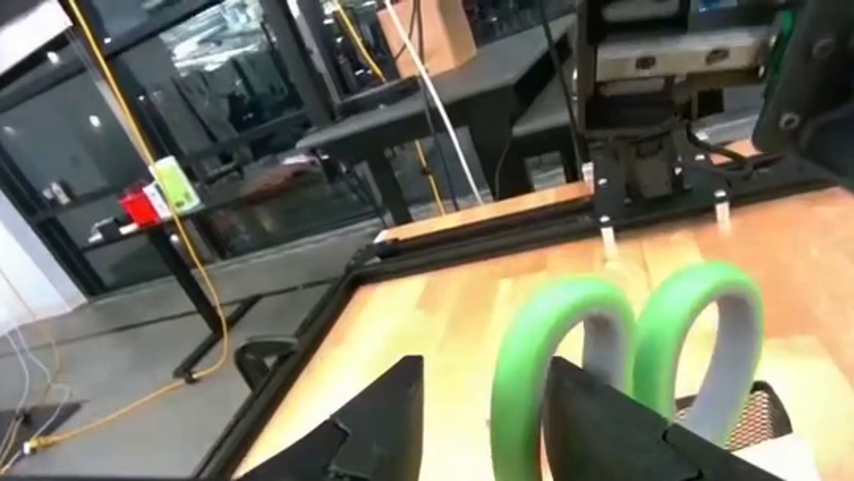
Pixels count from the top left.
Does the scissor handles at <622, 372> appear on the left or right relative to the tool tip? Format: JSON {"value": "right"}
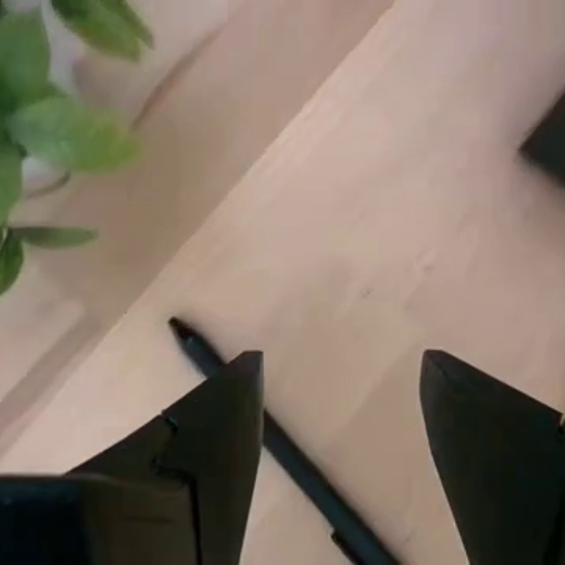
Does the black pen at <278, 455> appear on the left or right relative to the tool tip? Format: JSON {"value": "left"}
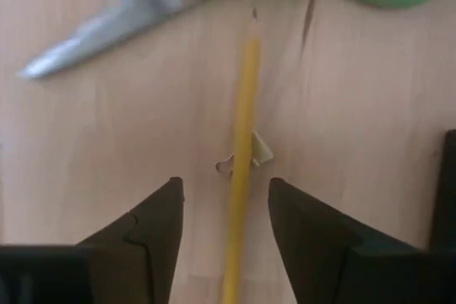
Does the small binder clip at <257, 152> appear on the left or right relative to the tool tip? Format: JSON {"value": "right"}
